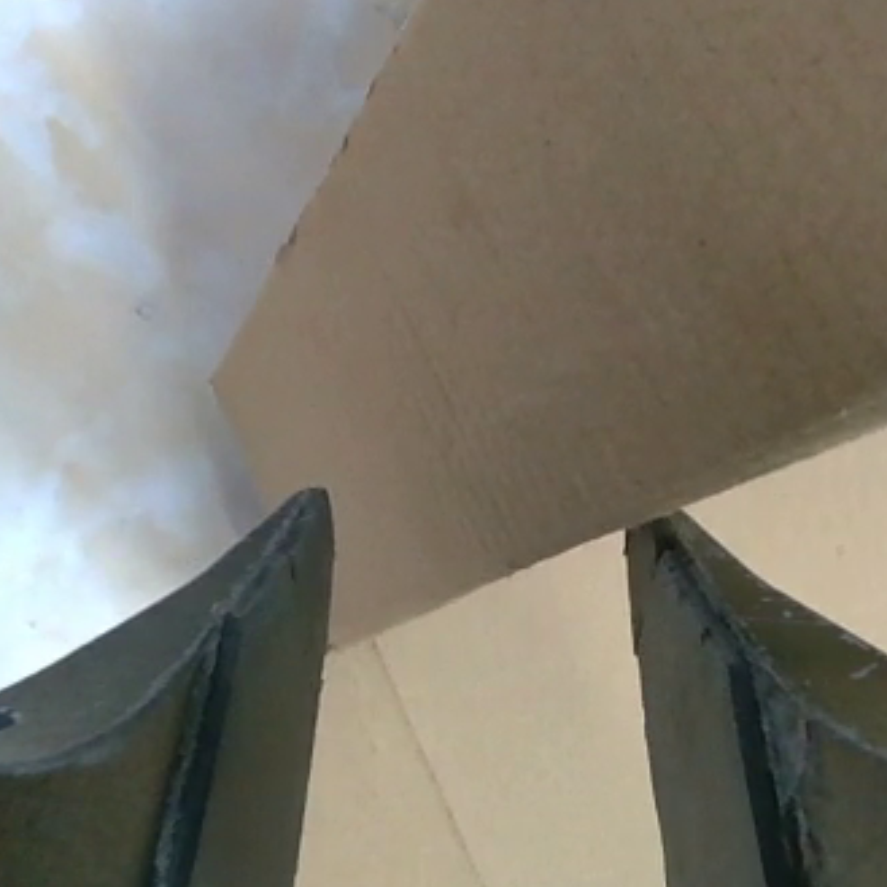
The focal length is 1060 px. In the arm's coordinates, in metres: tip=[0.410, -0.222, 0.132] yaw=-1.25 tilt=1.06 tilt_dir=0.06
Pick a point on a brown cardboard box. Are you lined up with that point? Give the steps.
Brown cardboard box: pixel (823, 76)
Where the gripper would land if lowered straight down: (492, 522)
Offset right in the picture ~ -0.004 m
Offset up in the picture ~ 0.035 m
Picture right, in the arm's axes = (cos(yaw), sin(yaw)) = (cos(-1.25), sin(-1.25)) = (0.315, -0.949)
Picture up, in the arm's axes = (-sin(yaw), cos(yaw)) = (0.949, 0.315)
Move = offset right * picture right + offset up * picture up = -0.004 * (0.315, -0.949) + 0.035 * (0.949, 0.315) = (0.032, 0.015) m
New position = tip + move = (0.410, -0.222) + (0.032, 0.015) = (0.442, -0.207) m
Length of the move = sqrt(0.032**2 + 0.015**2) = 0.035 m
Lined up (within 0.02 m)? 0.035 >= 0.02, so no
